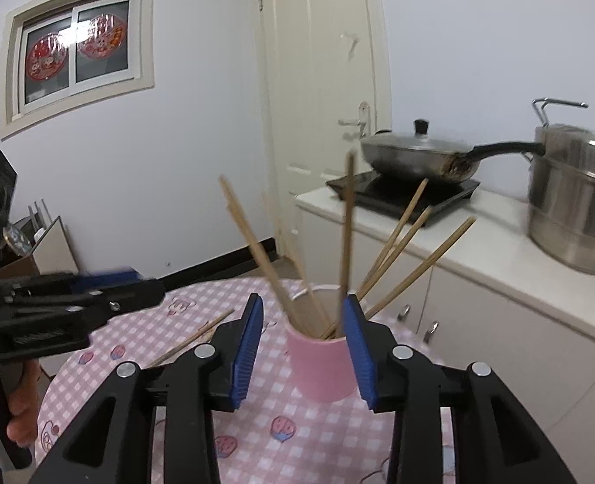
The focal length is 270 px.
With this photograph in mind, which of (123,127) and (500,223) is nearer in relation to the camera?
(500,223)

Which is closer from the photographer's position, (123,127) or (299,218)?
(299,218)

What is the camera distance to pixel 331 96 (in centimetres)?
107.8

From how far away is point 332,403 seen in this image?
0.838 ft

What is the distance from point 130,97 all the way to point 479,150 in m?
1.591

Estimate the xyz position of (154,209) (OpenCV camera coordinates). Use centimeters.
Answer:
(-84.8, -19.0, 143.6)

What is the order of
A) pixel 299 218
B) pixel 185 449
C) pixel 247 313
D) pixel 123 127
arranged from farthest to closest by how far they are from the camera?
pixel 123 127, pixel 299 218, pixel 247 313, pixel 185 449

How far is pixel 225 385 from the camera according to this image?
0.070m

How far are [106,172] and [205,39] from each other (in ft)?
3.182

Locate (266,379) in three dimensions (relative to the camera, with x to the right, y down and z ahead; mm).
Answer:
(-37, 165, 293)

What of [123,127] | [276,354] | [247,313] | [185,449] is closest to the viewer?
[185,449]

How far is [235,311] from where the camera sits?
41.1 centimetres

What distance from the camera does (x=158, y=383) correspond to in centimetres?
6.8

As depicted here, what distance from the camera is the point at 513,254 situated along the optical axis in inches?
14.08

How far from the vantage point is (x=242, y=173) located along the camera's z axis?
65.88 inches

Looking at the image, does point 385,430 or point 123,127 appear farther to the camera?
point 123,127

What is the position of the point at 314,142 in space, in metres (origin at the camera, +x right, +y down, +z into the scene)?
(0.084, -0.501, 1.295)

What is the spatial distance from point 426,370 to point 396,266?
0.432m

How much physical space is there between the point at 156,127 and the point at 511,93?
1.625 metres

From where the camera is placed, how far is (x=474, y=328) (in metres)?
0.358

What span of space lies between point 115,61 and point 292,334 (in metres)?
1.741

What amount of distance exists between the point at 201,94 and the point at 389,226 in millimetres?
1402

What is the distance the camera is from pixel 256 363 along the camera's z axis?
0.316 meters
